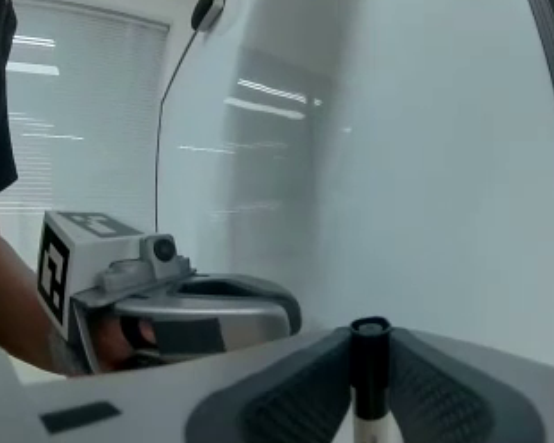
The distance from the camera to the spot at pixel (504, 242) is 9 centimeters.
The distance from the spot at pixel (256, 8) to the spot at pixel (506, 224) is 40 centimeters.
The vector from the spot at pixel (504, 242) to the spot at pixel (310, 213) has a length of 15 centimeters.
